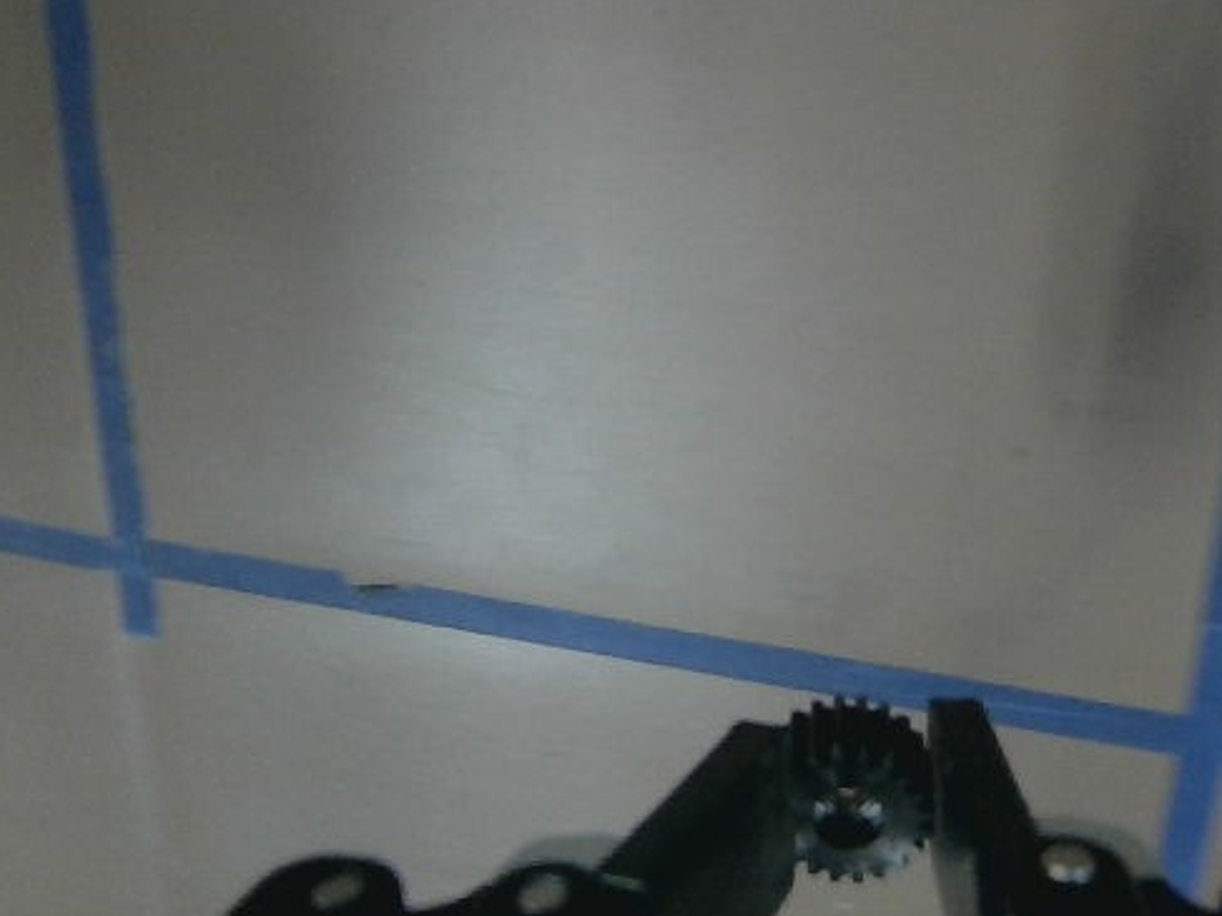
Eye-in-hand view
Before I pick it up, is the toothed gear wider than 3.7 centimetres? Reply YES or NO. NO
